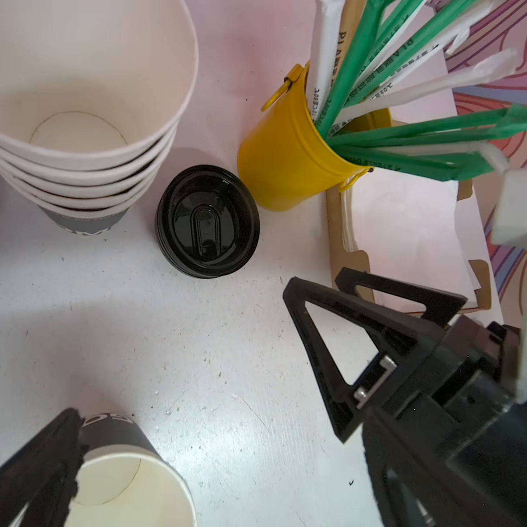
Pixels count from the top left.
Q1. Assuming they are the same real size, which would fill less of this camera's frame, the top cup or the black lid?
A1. the black lid

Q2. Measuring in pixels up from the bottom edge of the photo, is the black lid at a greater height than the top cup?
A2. no

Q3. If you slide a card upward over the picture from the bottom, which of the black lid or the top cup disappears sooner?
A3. the black lid

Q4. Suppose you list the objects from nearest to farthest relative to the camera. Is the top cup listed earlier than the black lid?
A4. yes

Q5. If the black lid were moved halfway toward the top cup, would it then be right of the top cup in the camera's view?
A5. yes

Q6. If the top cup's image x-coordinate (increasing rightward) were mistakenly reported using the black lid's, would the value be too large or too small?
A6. too large

